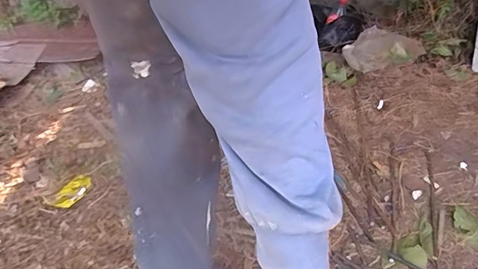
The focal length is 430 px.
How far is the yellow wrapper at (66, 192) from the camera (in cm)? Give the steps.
Endpoints: (55, 207), (89, 176)
Physical size ≈ 9.2 cm
Size in the image = √((89 − 55)² + (207 − 176)²) = 46 px
Depth = focal length × physical size ÷ size in the image = 430 × 9.2 ÷ 46 = 86.0 cm
